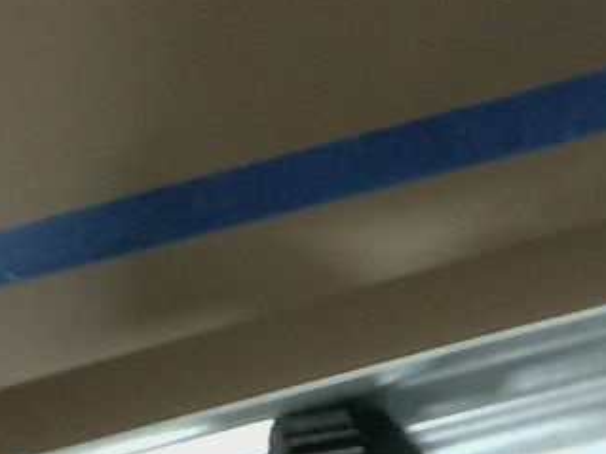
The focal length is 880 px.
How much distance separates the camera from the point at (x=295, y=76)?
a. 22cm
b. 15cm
b.
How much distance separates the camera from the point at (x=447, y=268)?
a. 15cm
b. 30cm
a.
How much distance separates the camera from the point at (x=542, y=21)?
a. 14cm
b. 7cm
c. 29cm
a.
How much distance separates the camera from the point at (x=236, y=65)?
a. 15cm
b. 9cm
a.
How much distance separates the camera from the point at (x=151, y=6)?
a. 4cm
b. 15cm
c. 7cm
b.
